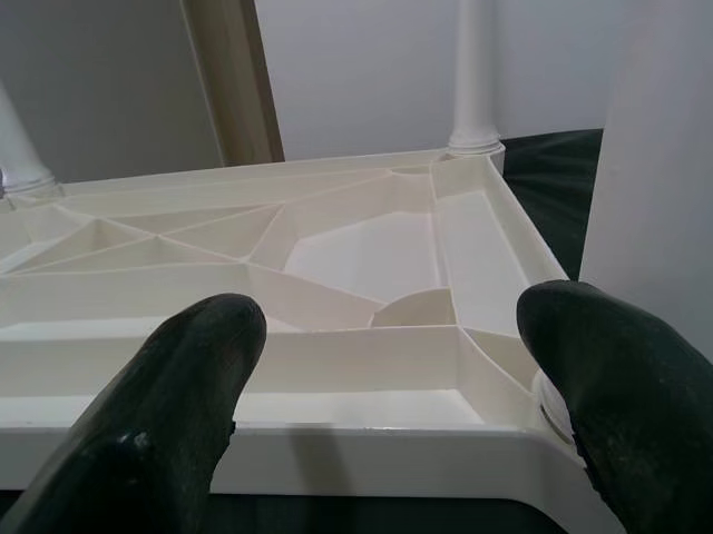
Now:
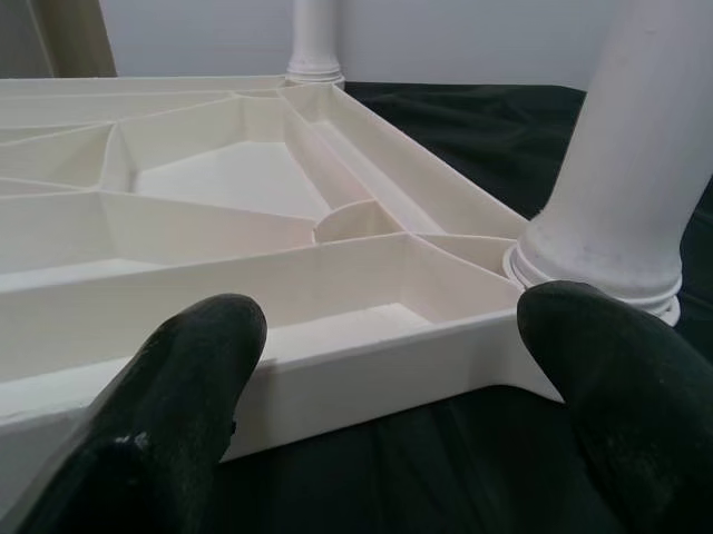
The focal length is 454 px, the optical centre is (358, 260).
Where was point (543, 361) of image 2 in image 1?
on the gripper
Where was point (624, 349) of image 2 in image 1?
on the gripper
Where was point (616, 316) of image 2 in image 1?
on the gripper
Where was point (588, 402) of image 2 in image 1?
on the gripper
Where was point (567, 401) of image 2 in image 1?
on the gripper
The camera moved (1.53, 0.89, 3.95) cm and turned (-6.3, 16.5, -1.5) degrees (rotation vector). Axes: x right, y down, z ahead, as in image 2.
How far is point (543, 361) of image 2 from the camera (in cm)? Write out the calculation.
In image 1: it moves with the camera, so can't triangulate
Depth ≈ 9.2 cm
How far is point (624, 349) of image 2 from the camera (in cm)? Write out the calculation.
In image 1: it moves with the camera, so can't triangulate
Depth ≈ 7.0 cm
